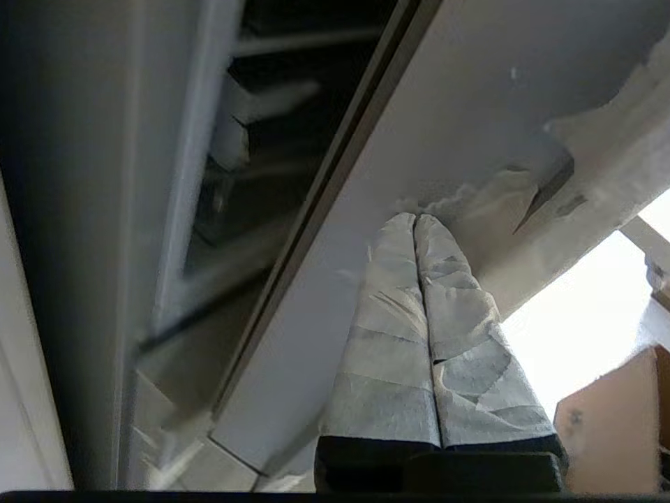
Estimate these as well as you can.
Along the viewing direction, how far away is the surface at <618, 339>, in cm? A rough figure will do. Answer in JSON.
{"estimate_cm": 157}

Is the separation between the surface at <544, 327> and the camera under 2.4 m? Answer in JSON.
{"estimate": true}

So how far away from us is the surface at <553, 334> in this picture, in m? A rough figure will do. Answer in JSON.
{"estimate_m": 1.49}

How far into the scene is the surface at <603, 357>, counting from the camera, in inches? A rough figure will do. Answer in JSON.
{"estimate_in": 59}

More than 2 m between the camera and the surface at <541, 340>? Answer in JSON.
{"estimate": false}

